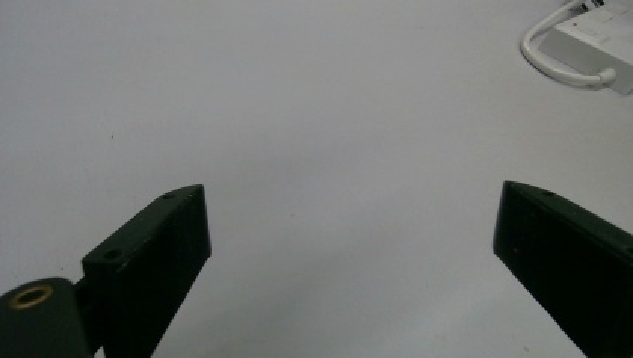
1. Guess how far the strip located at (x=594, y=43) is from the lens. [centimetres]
29.0 centimetres
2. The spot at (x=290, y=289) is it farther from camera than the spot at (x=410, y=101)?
no
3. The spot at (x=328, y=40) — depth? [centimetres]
28.3 centimetres
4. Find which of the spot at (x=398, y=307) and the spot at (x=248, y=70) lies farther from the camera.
the spot at (x=248, y=70)
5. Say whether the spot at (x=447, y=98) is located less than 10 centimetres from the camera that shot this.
no
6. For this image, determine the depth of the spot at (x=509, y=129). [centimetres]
23.9 centimetres
